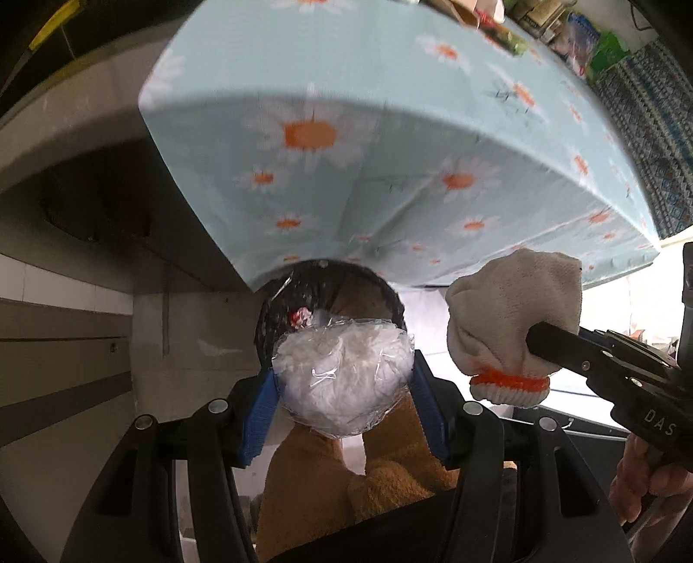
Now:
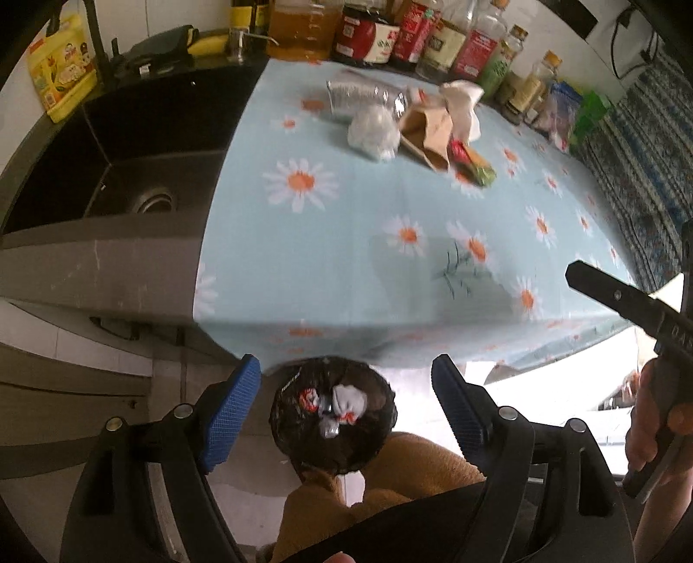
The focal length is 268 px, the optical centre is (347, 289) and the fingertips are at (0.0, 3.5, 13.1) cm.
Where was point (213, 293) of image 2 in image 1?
[177, 72]
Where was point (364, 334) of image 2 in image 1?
[397, 145]
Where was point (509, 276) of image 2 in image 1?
[560, 134]
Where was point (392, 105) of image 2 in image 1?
out of view
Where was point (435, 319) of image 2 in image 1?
[496, 134]
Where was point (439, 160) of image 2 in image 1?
[468, 16]
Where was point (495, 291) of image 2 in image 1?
[551, 139]
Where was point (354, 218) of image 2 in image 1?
[378, 24]
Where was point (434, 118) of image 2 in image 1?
out of view
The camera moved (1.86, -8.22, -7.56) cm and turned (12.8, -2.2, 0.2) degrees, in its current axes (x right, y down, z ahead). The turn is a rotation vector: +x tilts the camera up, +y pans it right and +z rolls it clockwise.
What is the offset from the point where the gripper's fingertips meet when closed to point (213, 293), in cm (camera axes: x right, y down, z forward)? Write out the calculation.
Same point in image 1: (177, 72)
Lens distortion: too large to triangulate
Depth ≈ 16.9 cm
Right of the camera ≈ -9.3 cm
Down from the camera ≈ 0.3 cm
From the fingertips = (right, down, depth) − fingertips = (-9.3, 0.3, 16.9) − (0.0, 3.5, 13.1) = (-9.3, -3.2, 3.8) cm
Between the fingers? no
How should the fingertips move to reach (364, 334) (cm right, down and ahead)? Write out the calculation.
Same point in image 1: (397, 145)
Lens distortion: too large to triangulate
Depth ≈ 21.8 cm
Right of the camera = (x − centre x) × depth / focal length = (364 − 347) × 21.8 / 268 = 1.4 cm
Down from the camera = (y − centre y) × depth / focal length = (334 − 289) × 21.8 / 268 = 3.7 cm
From the fingertips = (right, down, depth) − fingertips = (1.4, 3.7, 21.8) − (0.0, 3.5, 13.1) = (1.4, 0.2, 8.7) cm
Between the fingers? no
